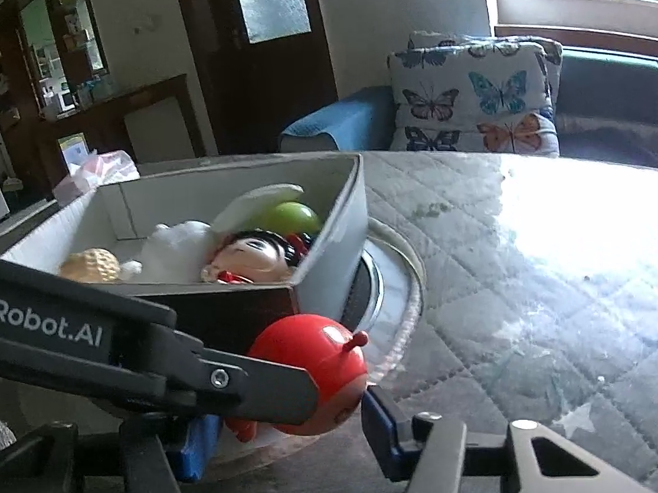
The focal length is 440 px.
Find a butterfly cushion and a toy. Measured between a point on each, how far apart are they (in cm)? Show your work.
Butterfly cushion: pixel (476, 96), depth ≈ 134.1 cm
Toy: pixel (316, 344), depth ≈ 16.5 cm
Gap in the image plane ≈ 95.7 cm
Depth gap = 134.1 − 16.5 = 117.6 cm
Straight-line distance = √(gap in the image plane² + depth gap²) = √(95.7² + 117.6²) = 151.6 cm
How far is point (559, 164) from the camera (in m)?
0.437
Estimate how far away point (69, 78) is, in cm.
299.8
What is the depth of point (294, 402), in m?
0.139
